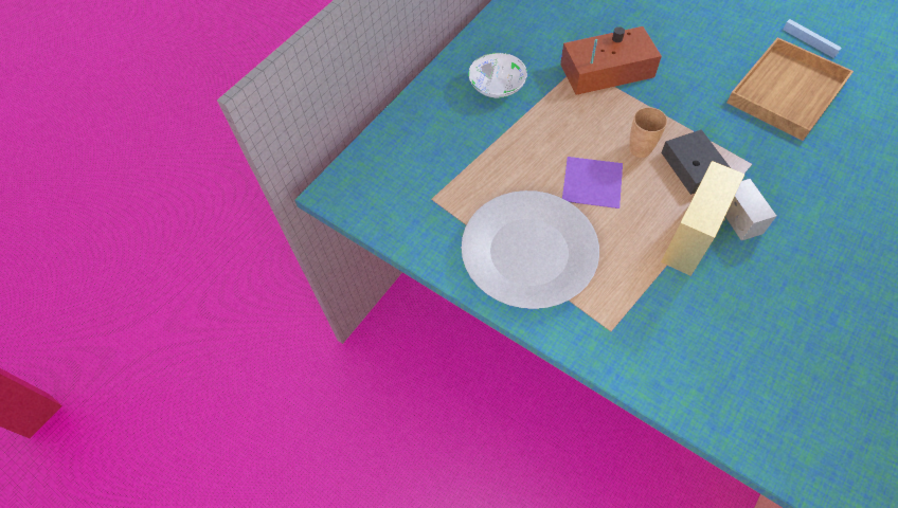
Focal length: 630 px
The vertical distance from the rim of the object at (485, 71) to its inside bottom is 38 millimetres.
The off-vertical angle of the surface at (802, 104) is 90 deg.
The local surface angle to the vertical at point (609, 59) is 88 deg.
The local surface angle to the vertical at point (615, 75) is 0 deg.
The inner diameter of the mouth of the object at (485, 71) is 115 millimetres.
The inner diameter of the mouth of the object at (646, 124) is 57 millimetres.
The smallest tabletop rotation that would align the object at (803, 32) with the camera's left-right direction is 49 deg.
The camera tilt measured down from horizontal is 60 deg.
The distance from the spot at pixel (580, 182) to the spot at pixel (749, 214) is 292 millimetres.
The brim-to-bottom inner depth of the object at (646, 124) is 81 millimetres.
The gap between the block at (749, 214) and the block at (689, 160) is 36 millimetres.
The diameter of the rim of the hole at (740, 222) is 28 millimetres.
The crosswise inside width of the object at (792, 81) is 153 millimetres.
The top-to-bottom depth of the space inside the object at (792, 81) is 26 millimetres.
